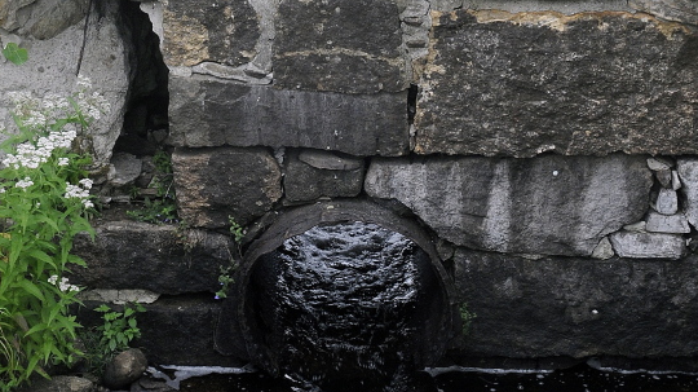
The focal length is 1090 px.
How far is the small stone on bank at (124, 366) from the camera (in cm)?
435.9
